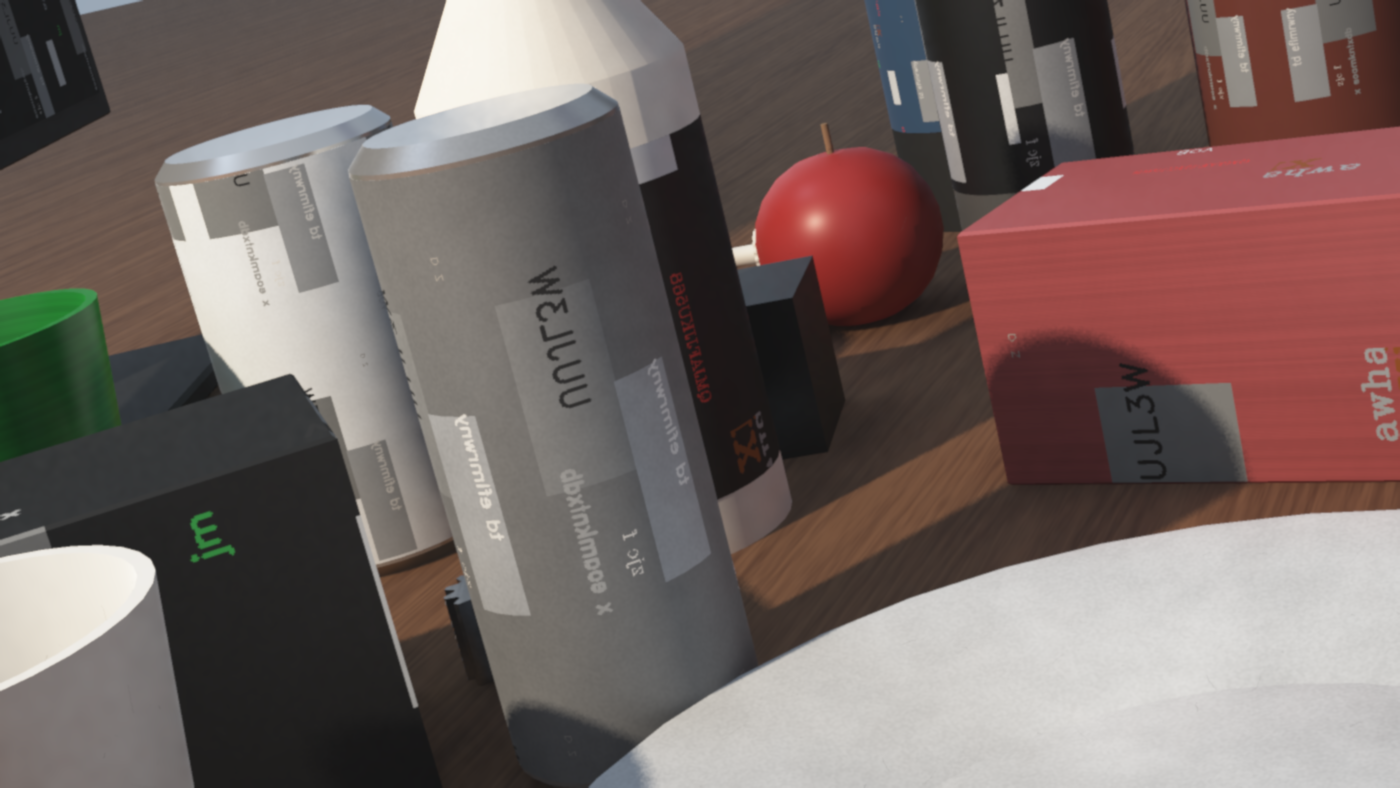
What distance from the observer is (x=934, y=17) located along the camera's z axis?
646 millimetres

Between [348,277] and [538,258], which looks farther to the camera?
[348,277]

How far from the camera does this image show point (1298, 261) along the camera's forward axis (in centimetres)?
45.3

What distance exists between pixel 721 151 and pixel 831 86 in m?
0.156

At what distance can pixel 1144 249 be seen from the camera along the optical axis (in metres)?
0.472

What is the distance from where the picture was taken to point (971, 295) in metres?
0.501

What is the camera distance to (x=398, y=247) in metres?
0.375

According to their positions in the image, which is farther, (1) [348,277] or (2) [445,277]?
(1) [348,277]

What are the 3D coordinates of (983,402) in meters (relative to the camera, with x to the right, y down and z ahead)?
(0.081, 0.002, 0.585)

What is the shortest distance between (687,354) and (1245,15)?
250 mm

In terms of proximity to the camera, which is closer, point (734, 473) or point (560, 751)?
point (560, 751)

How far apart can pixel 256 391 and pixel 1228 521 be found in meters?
0.219

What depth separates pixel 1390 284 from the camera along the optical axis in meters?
0.444

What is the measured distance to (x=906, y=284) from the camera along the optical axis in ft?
2.212

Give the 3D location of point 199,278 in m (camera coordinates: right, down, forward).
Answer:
(-0.134, -0.031, 0.546)

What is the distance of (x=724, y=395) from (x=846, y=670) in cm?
12.4

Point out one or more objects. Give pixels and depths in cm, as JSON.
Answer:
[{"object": "can", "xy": [556, 418], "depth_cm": 37.7}]

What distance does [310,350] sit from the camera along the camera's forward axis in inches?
21.31
